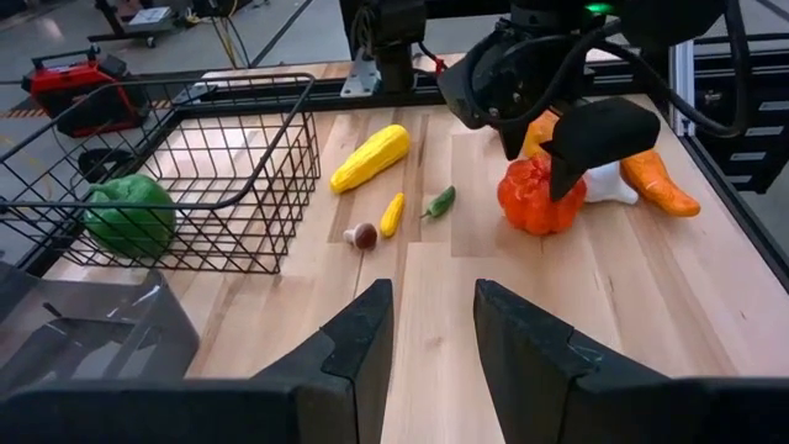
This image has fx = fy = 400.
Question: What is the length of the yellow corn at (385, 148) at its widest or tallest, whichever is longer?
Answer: Around 11.6 cm long.

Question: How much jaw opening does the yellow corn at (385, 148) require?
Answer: Probably around 3.7 cm.

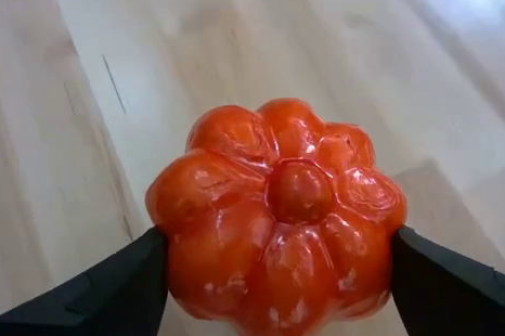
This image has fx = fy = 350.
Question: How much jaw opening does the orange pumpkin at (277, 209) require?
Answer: Probably around 6.8 cm.

